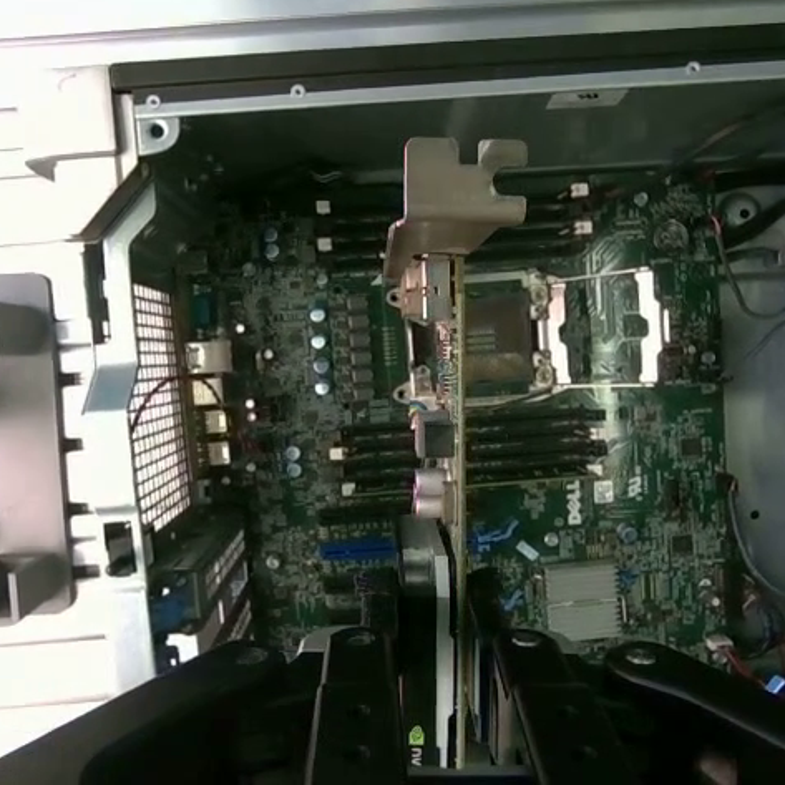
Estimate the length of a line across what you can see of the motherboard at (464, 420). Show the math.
Real size ≈ 30.2 cm
Edge pixels: (203, 429), (722, 413)
Size in the image = √((722 - 203)² + (429 - 413)²) = 519 px
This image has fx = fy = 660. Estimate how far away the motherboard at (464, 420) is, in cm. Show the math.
Distance = focal length × real size / size in the image = 660 × 30.2 / 519 = 38.4 cm
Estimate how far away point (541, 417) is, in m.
0.380
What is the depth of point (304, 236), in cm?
37.2
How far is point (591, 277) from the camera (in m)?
0.373
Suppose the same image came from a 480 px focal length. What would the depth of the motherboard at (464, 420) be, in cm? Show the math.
Distance = focal length × real size / size in the image = 480 × 30.2 / 519 = 27.9 cm
